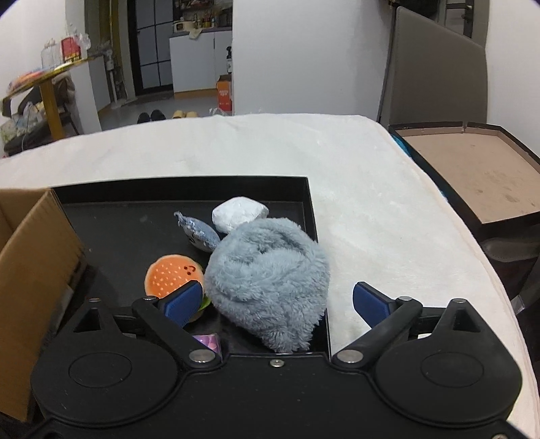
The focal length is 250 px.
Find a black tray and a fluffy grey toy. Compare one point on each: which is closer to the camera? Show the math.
Black tray: at (124, 221), depth ≈ 23.8 cm
Fluffy grey toy: at (267, 276), depth ≈ 13.0 cm
Comparison: 13.0 < 23.8
Answer: fluffy grey toy
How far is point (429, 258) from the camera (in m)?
0.203
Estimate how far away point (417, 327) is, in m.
0.085
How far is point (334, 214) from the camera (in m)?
0.254
